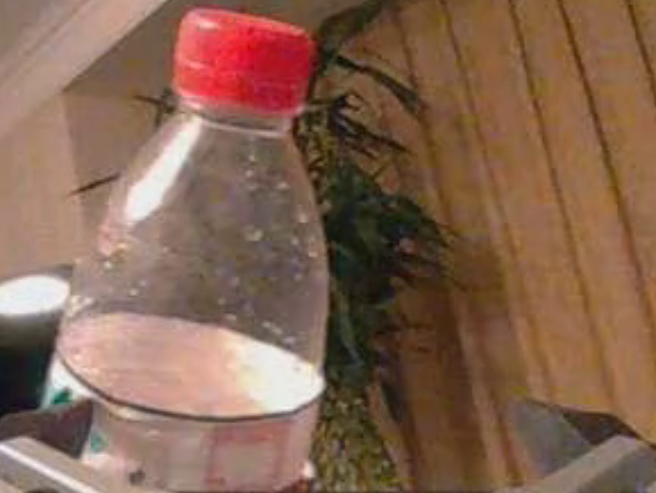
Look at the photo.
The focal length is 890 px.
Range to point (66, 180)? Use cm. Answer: About 284.4 centimetres.
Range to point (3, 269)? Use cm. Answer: About 318.1 centimetres.
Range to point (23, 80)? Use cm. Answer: About 300.7 centimetres.
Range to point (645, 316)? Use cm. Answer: About 234.2 centimetres.
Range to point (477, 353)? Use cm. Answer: About 269.3 centimetres.
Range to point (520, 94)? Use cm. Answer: About 256.6 centimetres.
